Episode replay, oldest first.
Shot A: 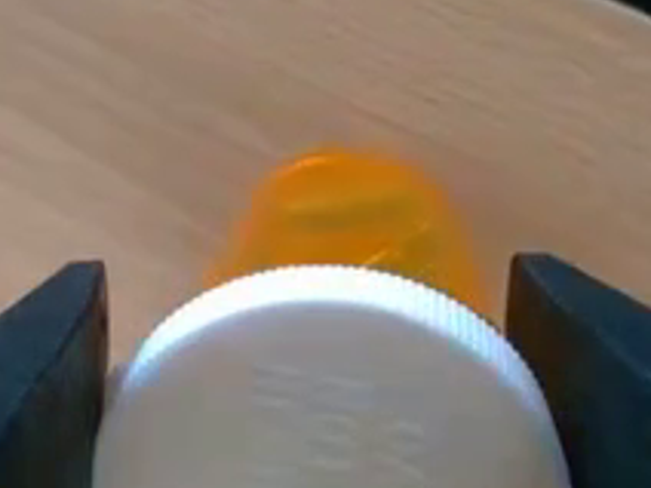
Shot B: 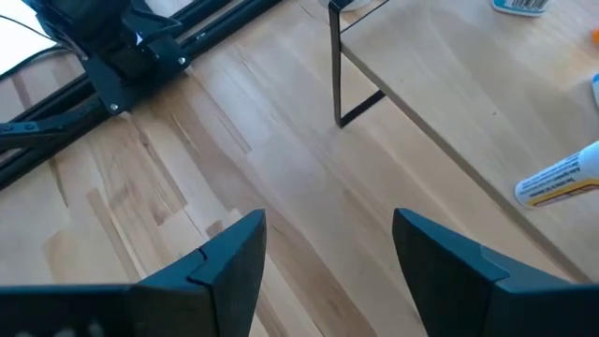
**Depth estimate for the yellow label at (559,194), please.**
15.5 centimeters

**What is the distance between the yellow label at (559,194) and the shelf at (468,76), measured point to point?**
9.6 centimeters

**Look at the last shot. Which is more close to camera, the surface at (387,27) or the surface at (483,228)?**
the surface at (387,27)

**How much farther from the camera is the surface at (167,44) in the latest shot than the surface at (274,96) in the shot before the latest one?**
24.3 centimeters

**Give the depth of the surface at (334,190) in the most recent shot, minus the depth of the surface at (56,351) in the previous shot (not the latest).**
26.5 centimeters

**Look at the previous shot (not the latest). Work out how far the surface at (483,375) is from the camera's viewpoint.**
9.0 centimeters

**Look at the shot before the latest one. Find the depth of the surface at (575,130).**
16.2 centimeters

